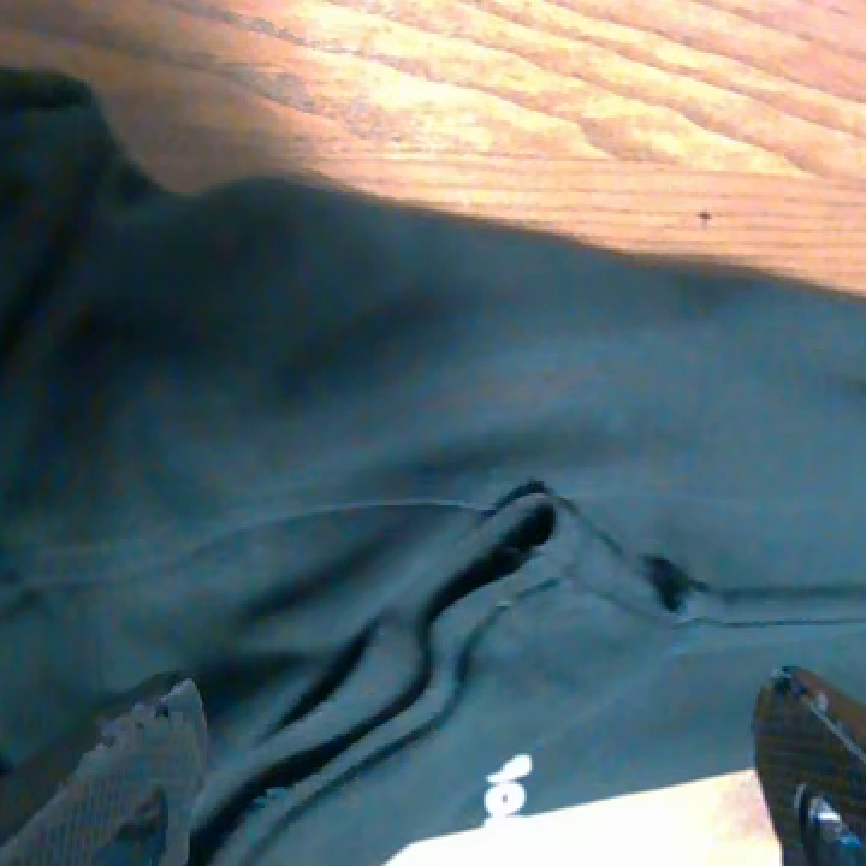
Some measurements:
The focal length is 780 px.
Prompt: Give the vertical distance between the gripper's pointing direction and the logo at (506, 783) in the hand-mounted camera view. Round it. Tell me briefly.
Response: Just 12 cm down.

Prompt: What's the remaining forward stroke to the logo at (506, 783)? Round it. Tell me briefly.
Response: Looks like 9 cm.

